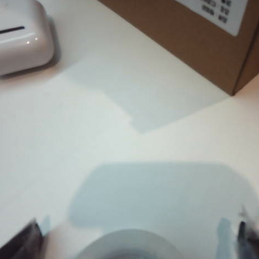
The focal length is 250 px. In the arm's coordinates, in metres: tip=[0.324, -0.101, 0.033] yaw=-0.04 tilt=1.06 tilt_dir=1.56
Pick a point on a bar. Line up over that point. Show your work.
Bar: at (4, 31)
Where the gripper would land: (138, 234)
Offset right in the picture ≈ -0.072 m
Offset up in the picture ≈ 0.091 m
Picture right, in the arm's axes = (cos(yaw), sin(yaw)) = (cos(-0.04), sin(-0.04)) = (0.999, -0.040)
Picture up, in the arm's axes = (-sin(yaw), cos(yaw)) = (0.040, 0.999)
Move = offset right × picture right + offset up × picture up = -0.072 × (0.999, -0.040) + 0.091 × (0.040, 0.999) = (-0.068, 0.094) m
New position = tip + move = (0.324, -0.101) + (-0.068, 0.094) = (0.256, -0.007) m
Length of the move = √((-0.068)² + 0.094²) = 0.116 m
Lined up to begin with (within 0.02 m)? 0.116 ≥ 0.02, so no
